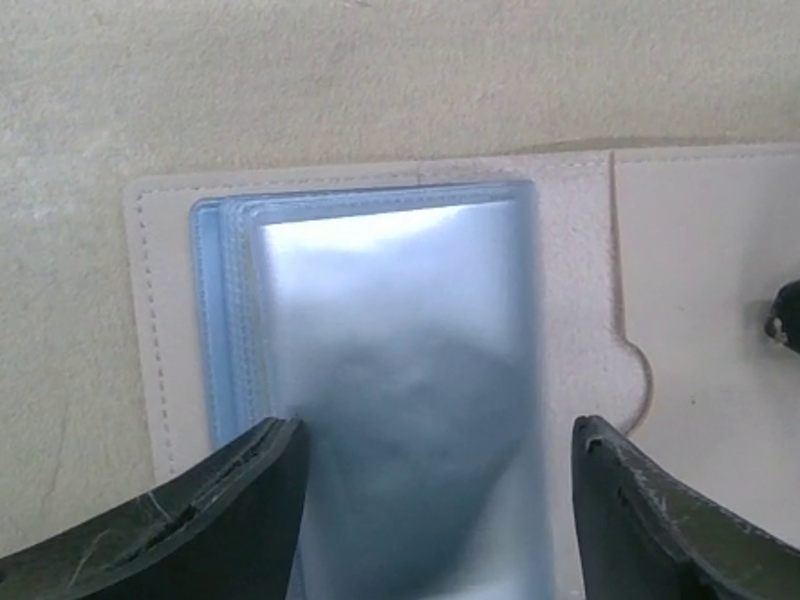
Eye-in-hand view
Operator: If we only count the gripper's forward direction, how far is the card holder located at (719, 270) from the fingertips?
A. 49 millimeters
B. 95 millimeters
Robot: A.
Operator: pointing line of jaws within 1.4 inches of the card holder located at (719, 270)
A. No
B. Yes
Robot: A.
